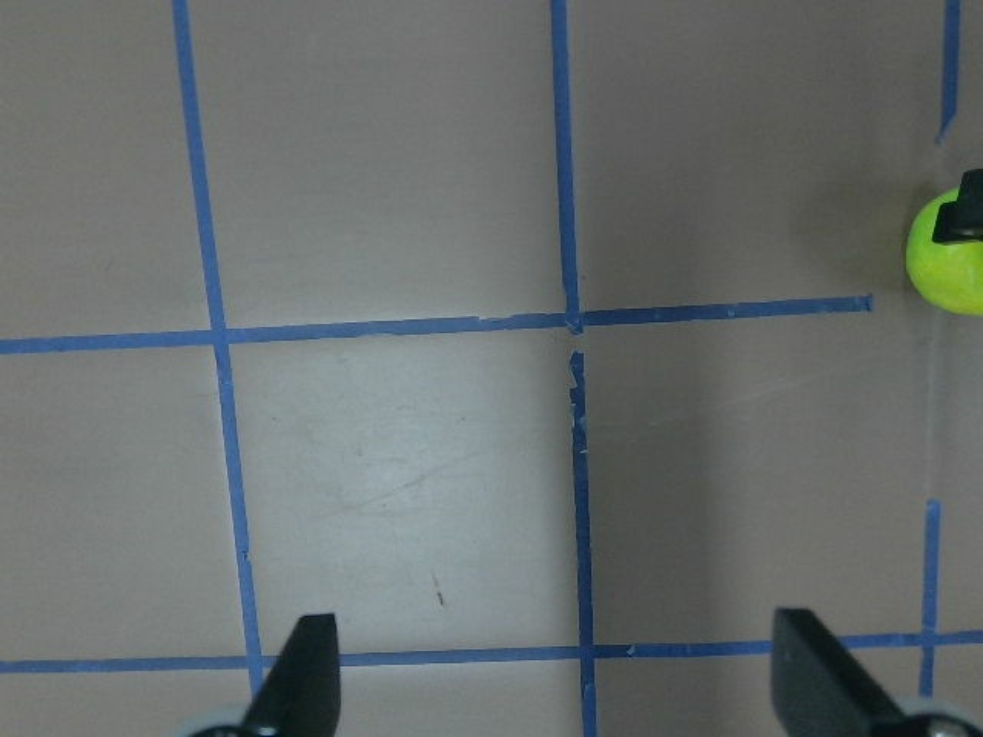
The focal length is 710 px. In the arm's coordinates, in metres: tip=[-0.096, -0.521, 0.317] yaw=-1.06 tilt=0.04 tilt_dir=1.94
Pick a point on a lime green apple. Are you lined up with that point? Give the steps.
Lime green apple: pixel (943, 269)
Spot straight below the gripper: (534, 404)
Error right in the picture: about 0.239 m
Error up in the picture: about 0.084 m
Picture right, in the arm's axes = (cos(yaw), sin(yaw)) = (cos(-1.06), sin(-1.06)) = (0.489, -0.872)
Picture up, in the arm's axes = (-sin(yaw), cos(yaw)) = (0.872, 0.489)
Move = error right * picture right + error up * picture up = 0.239 * (0.489, -0.872) + 0.084 * (0.872, 0.489) = (0.190, -0.167) m
Goal = tip + move = (-0.096, -0.521) + (0.190, -0.167) = (0.094, -0.688) m
Distance to move = sqrt(0.190^2 + (-0.167)^2) = 0.253 m
Lined up (within 0.02 m)? 0.253 >= 0.02, so no
